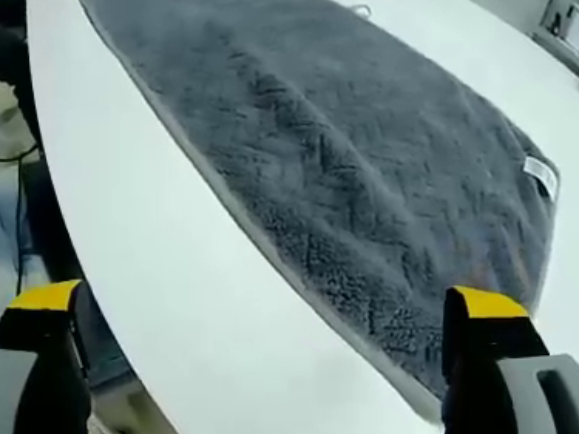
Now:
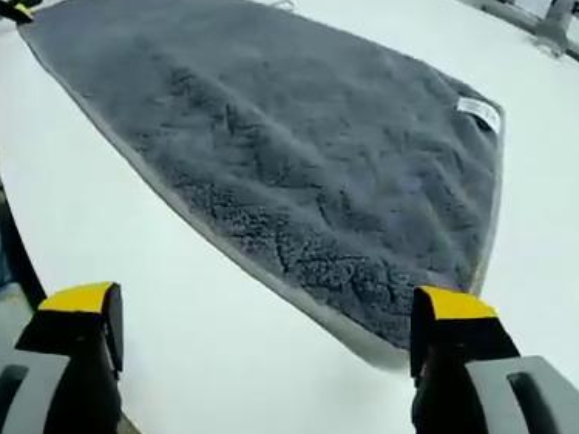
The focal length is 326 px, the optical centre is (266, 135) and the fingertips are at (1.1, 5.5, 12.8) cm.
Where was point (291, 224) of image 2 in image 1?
[385, 290]
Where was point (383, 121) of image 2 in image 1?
[461, 173]
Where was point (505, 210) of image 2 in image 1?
[548, 285]
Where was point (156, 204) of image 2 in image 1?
[241, 242]
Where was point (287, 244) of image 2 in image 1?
[380, 311]
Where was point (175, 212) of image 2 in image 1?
[264, 256]
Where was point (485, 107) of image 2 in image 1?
[547, 170]
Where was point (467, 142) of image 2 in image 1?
[528, 207]
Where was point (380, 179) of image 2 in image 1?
[458, 243]
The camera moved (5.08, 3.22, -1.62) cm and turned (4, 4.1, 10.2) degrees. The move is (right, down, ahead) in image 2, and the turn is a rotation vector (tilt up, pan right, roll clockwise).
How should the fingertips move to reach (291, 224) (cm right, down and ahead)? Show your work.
Match in image 1: (385, 290)
Lens distortion: too large to triangulate
Depth ~ 16.8 cm
Right of the camera = (x - centre x) * depth / focal length = (291 - 266) * 16.8 / 326 = 1.3 cm
Down from the camera = (y - centre y) * depth / focal length = (224 - 135) * 16.8 / 326 = 4.6 cm
From the fingertips = (right, down, depth) - fingertips = (1.3, 4.6, 16.8) - (1.1, 5.5, 12.8) = (0.2, -0.9, 4.0) cm
Between the fingers? no
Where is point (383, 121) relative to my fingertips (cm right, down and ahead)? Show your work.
Match in image 1: (461, 173)
Lens distortion: too large to triangulate
Depth ~ 25.5 cm
Right of the camera ~ 9.6 cm
Down from the camera ~ -1.1 cm
From the fingertips = (right, down, depth) - fingertips = (9.6, -1.1, 25.5) - (1.1, 5.5, 12.8) = (8.5, -6.6, 12.7) cm
Between the fingers? no
